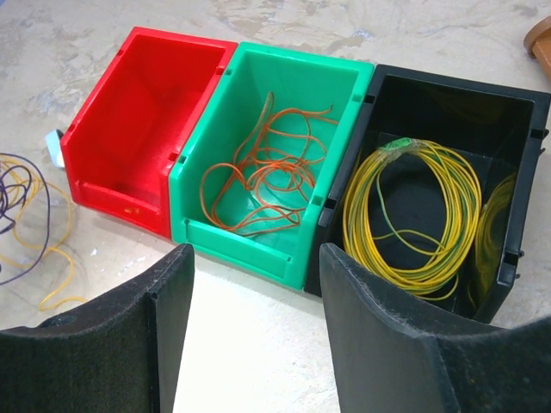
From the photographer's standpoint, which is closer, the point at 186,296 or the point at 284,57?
the point at 186,296

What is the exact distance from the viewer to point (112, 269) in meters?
0.356

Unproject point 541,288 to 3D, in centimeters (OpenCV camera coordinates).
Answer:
(20.0, 6.2, 28.7)

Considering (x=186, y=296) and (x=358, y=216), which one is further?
(x=358, y=216)

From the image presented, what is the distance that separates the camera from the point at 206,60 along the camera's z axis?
35.9 centimetres

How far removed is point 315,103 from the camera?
35.4 cm

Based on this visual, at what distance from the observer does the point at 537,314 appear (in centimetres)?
28.0

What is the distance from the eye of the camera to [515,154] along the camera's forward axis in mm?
267

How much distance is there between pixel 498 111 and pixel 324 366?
232 mm

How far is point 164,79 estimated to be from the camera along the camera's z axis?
1.333 ft

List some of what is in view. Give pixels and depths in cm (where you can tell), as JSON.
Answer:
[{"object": "green bin", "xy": [301, 62], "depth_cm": 31.1}, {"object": "orange cable", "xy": [267, 172]}, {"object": "black bin", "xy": [456, 82], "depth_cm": 27.8}, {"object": "yellow-green coil", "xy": [413, 215], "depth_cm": 32.1}]

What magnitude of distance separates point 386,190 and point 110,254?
0.269m

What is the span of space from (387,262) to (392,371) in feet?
0.819

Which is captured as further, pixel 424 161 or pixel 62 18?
pixel 62 18

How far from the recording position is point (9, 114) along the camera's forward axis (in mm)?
468

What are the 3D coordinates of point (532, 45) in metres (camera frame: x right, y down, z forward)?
(0.231, -0.145, 0.345)

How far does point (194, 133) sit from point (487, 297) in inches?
9.29

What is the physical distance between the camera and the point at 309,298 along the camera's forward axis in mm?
314
